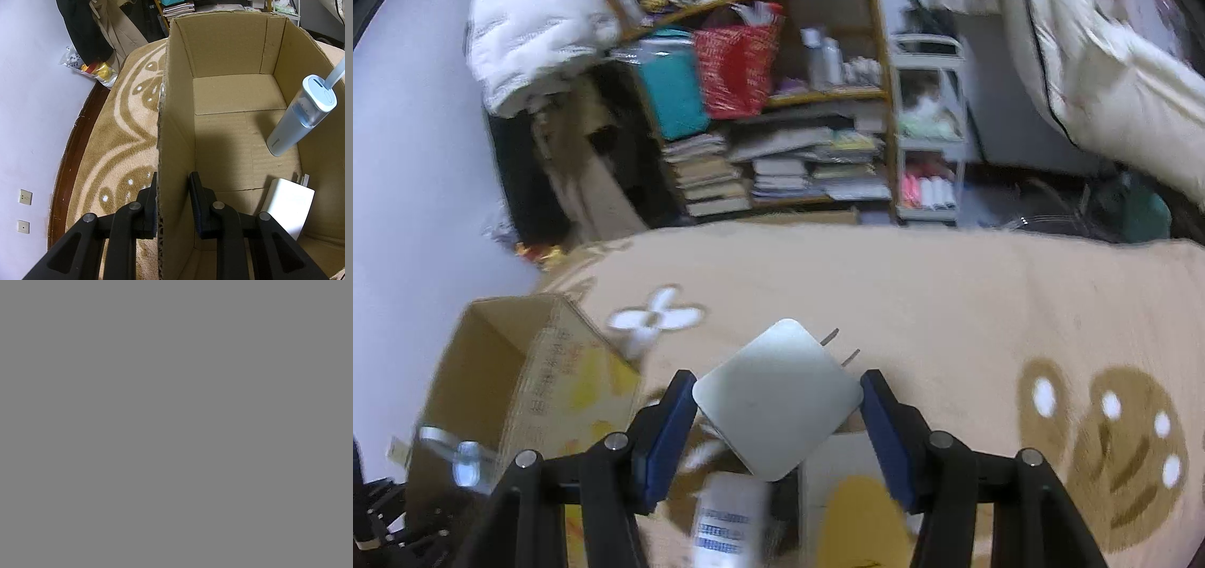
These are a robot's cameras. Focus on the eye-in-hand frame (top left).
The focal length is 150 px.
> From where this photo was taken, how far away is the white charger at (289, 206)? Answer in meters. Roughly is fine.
0.10
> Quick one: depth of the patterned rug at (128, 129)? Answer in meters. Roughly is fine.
0.25
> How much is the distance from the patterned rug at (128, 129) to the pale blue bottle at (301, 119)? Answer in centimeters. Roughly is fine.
24
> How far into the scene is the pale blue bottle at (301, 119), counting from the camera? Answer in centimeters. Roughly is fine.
8
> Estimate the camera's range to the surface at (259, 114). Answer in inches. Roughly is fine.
7
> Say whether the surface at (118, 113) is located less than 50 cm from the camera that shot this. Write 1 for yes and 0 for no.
1
